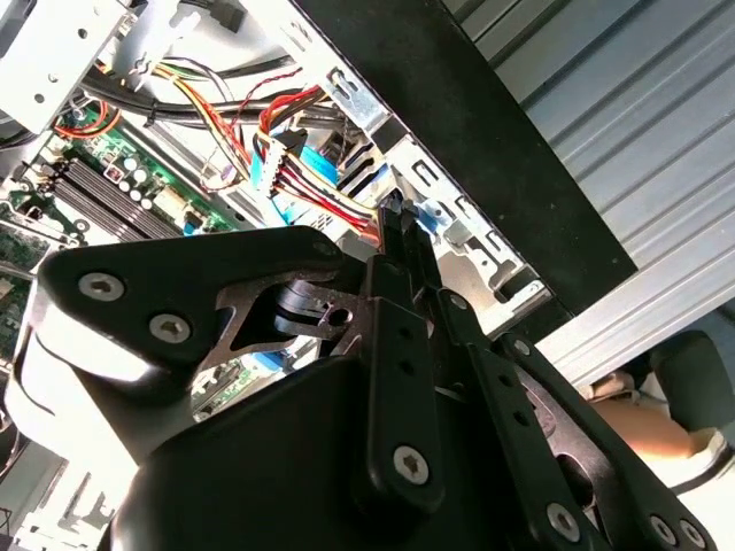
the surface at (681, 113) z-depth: 34.9 centimetres
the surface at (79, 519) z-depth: 36.3 centimetres
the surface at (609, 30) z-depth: 31.5 centimetres
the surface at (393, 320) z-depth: 9.5 centimetres
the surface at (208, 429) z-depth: 6.3 centimetres
